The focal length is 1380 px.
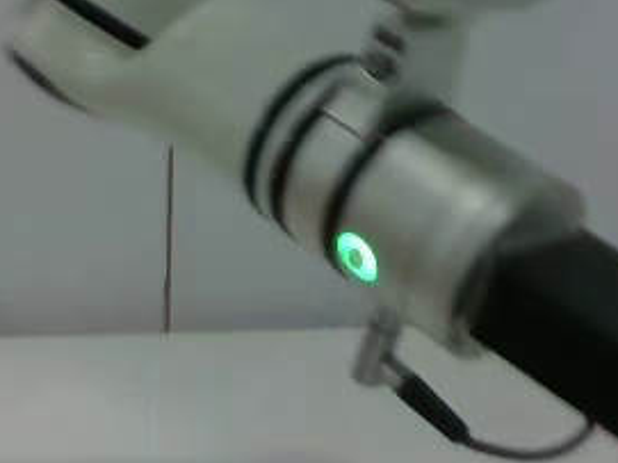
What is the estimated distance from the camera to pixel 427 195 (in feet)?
1.348

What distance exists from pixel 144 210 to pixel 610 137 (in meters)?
0.291

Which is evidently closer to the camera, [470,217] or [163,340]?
[470,217]

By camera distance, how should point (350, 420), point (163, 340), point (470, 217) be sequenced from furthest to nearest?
point (163, 340) > point (350, 420) > point (470, 217)

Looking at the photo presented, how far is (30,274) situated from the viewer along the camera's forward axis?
0.809 metres

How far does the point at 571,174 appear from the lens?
865mm

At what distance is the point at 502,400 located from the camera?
0.747 meters

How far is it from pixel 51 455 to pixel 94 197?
0.212 metres

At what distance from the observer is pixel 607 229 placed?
88.2 centimetres

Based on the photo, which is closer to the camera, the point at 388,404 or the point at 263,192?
the point at 263,192

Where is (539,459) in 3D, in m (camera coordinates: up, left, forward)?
(-0.106, -0.107, 0.657)

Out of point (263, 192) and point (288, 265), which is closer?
point (263, 192)

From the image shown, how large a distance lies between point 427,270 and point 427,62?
0.225ft

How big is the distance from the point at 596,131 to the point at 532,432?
0.772ft

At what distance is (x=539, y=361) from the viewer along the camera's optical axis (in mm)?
396

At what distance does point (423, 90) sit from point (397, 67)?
12 mm

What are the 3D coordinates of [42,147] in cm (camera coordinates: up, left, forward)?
(4.9, 15.4, 78.8)

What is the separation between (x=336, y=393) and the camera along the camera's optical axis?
2.437ft

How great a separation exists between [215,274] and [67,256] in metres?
0.090

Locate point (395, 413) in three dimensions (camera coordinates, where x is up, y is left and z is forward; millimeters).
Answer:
(-94, -44, 717)

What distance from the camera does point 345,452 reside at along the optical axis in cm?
65.8

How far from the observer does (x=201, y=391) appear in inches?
28.61

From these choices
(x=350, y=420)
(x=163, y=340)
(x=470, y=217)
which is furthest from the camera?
(x=163, y=340)
